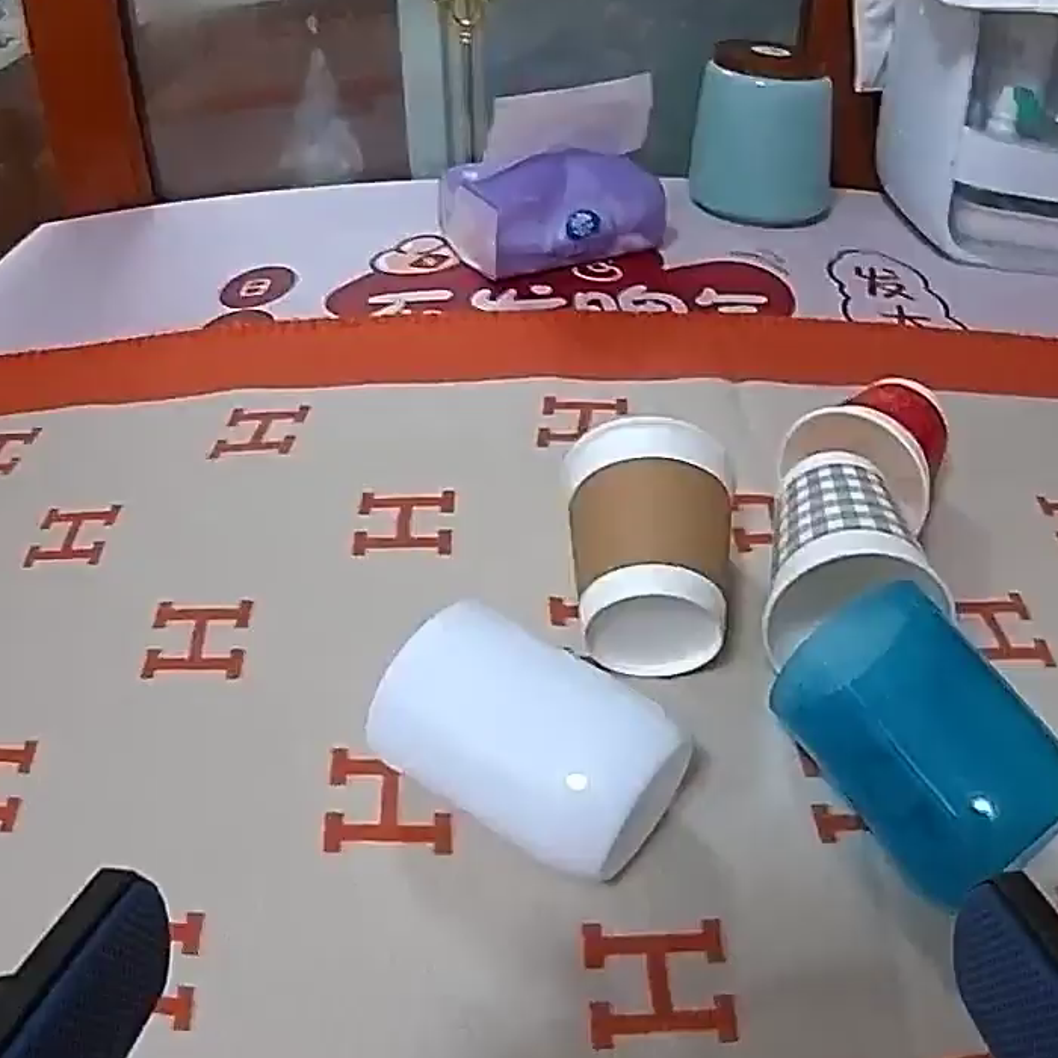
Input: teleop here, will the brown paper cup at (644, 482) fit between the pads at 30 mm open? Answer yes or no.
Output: No.
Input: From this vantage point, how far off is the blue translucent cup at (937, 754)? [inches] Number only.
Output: 11.0
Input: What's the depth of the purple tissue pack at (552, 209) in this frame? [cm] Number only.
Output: 58.1
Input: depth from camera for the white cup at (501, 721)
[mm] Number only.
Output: 287
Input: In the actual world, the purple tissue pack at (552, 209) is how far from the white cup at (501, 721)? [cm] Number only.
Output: 42.4
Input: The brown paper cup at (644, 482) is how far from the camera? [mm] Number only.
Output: 354
